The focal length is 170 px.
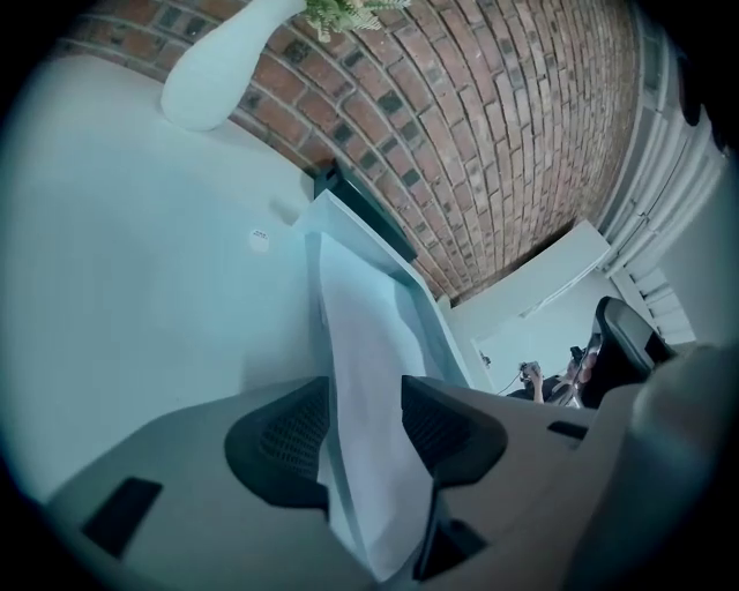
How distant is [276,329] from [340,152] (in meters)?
0.391

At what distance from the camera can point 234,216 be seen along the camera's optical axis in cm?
12.5

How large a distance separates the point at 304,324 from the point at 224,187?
0.519ft

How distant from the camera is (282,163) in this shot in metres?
0.263

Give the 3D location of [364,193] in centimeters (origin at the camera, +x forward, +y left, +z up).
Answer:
(28.0, 0.8, 17.4)

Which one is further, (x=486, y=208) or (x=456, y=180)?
(x=486, y=208)

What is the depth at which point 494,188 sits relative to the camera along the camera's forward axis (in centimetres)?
48.6

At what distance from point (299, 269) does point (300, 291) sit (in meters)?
0.025

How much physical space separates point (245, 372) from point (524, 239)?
127.9cm

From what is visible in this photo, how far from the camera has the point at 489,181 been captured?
459 mm

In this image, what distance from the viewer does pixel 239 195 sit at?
0.459ft

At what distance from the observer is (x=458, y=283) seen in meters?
1.031

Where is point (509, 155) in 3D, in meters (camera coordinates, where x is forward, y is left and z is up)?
(0.379, -0.446, 0.439)

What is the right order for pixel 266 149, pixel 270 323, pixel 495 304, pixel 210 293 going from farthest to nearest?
pixel 495 304
pixel 266 149
pixel 270 323
pixel 210 293

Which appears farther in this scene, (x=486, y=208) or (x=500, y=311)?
(x=500, y=311)

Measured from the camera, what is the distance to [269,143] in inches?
10.16

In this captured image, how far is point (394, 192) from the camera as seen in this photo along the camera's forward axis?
17.19 inches
